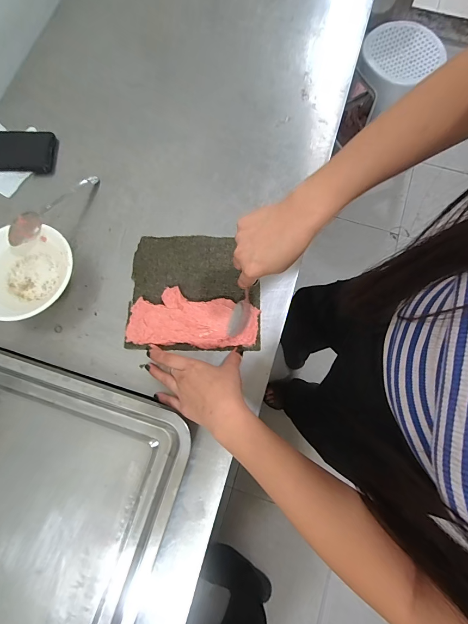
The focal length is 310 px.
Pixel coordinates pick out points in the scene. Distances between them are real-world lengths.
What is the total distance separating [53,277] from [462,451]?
20.04 inches

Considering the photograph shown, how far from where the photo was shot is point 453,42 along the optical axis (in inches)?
66.85

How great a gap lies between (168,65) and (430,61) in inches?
38.33

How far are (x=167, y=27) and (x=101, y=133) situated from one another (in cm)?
26.1

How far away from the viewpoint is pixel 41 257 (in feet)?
1.554

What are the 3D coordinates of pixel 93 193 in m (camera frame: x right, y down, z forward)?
(-0.236, -0.200, 0.521)

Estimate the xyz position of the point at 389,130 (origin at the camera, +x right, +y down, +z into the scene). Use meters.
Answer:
(0.143, -0.165, 0.283)

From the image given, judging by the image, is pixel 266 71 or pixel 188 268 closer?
pixel 188 268

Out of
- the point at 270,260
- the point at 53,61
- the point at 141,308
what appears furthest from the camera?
the point at 53,61

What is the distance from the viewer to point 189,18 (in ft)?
1.961

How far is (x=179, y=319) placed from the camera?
17.53 inches

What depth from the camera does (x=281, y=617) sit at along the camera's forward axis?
1.052 meters

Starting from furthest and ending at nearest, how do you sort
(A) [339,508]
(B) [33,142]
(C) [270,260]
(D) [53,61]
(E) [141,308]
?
1. (D) [53,61]
2. (B) [33,142]
3. (E) [141,308]
4. (C) [270,260]
5. (A) [339,508]

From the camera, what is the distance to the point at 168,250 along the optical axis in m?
0.489

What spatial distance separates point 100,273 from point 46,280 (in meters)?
0.077

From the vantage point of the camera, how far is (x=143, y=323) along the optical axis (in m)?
0.449

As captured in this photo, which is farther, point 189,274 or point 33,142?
point 33,142

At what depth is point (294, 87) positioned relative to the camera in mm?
571

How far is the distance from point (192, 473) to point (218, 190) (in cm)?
43.2

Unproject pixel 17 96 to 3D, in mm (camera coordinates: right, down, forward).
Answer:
(-396, -394, 567)

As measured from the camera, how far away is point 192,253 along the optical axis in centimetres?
48.4

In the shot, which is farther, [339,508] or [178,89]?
[178,89]

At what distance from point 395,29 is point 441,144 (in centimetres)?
118.5
